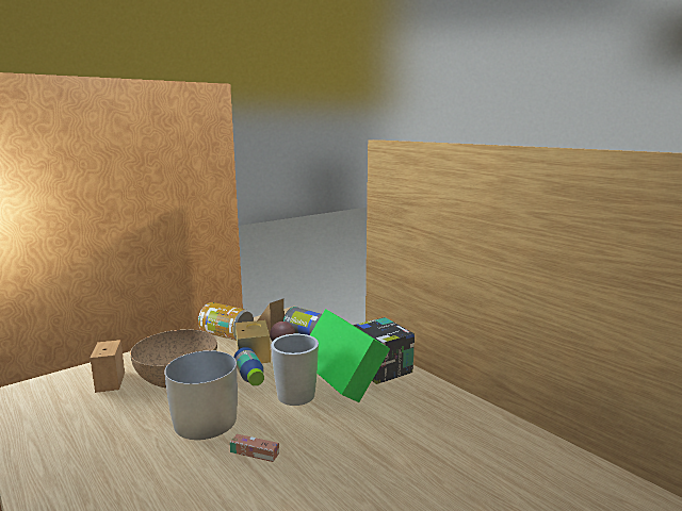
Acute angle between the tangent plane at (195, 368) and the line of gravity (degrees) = 1
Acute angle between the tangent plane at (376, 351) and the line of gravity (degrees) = 0
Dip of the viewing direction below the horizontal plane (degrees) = 15
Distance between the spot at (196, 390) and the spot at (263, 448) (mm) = 136
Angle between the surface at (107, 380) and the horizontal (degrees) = 90
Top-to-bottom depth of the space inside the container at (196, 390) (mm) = 96
